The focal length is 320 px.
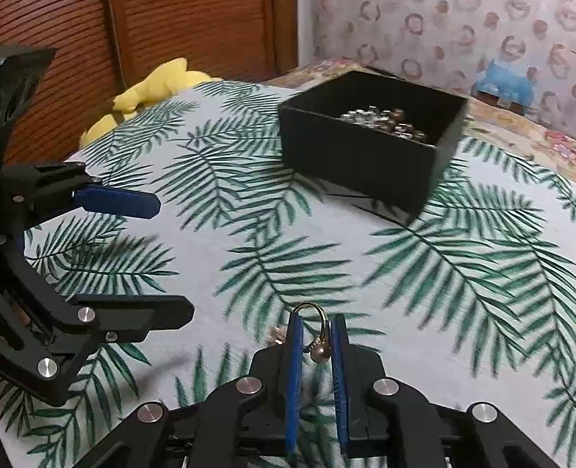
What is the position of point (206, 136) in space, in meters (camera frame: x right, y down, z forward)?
(-0.090, -0.106, 0.330)

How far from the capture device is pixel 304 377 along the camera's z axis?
143 mm

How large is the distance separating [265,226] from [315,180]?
0.207ft

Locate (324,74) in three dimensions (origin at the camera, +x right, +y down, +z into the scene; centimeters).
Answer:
(14.8, -69.9, 126.4)

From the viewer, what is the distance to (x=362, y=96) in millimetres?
307

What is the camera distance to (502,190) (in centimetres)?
23.4

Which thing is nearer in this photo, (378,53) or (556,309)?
(556,309)

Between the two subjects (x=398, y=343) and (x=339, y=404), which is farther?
(x=398, y=343)

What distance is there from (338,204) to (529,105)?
1.934 meters

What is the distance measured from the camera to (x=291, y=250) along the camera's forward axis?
203mm

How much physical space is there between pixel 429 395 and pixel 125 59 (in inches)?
42.77

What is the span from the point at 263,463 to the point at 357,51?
235.5 centimetres

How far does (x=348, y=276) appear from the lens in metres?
0.184

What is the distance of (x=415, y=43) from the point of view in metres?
1.667

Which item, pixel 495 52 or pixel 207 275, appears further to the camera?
pixel 495 52

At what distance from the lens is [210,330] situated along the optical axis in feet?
0.543

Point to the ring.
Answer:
(313, 326)

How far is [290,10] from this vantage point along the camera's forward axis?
1.888 metres
